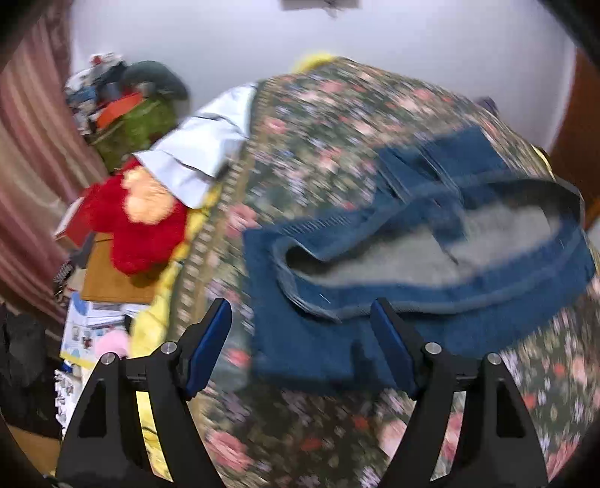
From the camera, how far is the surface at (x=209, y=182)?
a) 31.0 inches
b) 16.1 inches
b) 16.1 inches
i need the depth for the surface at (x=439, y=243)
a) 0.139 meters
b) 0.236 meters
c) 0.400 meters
b) 0.236 meters
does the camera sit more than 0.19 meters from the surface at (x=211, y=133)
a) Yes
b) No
a) Yes
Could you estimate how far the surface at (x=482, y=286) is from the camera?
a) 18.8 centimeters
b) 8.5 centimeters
a) 18.8 centimeters
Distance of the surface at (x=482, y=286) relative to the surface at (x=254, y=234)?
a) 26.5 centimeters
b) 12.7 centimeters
a) 26.5 centimeters
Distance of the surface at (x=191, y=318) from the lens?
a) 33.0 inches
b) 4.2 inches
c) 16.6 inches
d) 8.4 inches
d) 8.4 inches
